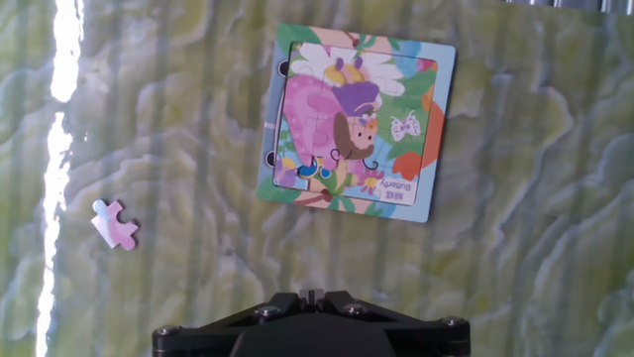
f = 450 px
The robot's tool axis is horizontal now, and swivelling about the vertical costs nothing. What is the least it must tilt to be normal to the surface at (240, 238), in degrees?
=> 90°.
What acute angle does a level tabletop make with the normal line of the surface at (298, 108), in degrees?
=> 89°.
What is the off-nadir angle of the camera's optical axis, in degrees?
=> 5°.
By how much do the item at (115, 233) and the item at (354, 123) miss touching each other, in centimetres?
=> 10.9 cm.
